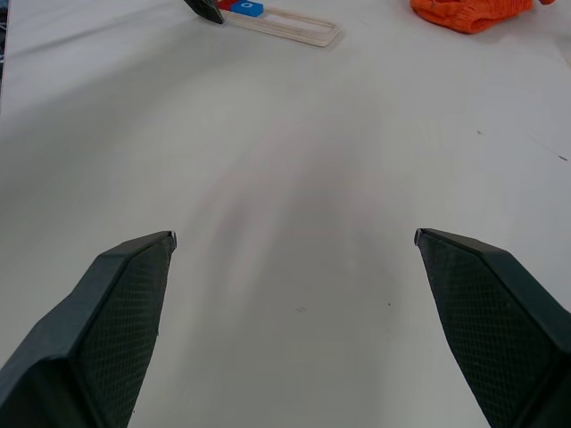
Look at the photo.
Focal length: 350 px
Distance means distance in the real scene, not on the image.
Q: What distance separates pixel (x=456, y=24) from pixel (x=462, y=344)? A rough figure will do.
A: 48 cm
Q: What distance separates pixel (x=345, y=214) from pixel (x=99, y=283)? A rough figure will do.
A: 18 cm
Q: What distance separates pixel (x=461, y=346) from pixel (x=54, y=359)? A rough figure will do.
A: 8 cm
